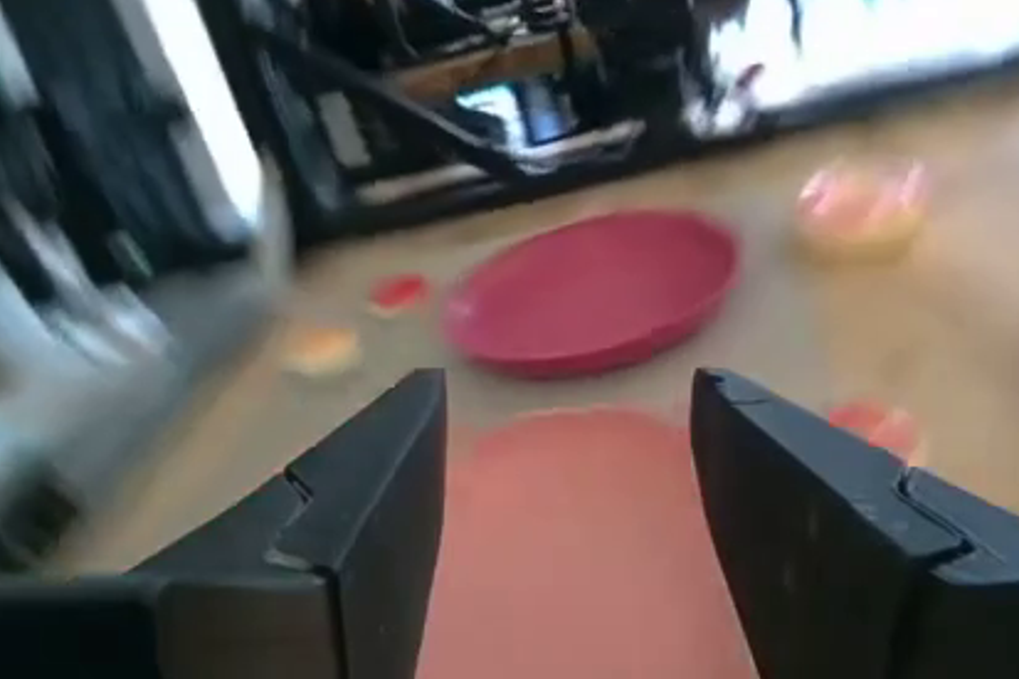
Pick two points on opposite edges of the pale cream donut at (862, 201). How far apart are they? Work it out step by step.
Real span: about 7.4 cm
Edges: (797, 214), (922, 209)
Span in pixels = sqrt((922 - 797)^2 + (214 - 209)^2) = 125 px
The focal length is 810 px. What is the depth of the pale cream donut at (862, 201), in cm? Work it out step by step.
Distance from the camera = focal length * real span / span in pixels = 810 * 7.4 / 125 = 48.0 cm
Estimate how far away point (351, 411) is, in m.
0.50
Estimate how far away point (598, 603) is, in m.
0.30
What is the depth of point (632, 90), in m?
0.73
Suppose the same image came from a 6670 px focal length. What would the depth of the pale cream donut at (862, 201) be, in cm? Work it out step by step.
Distance from the camera = focal length * real span / span in pixels = 6670 * 7.4 / 125 = 394.9 cm
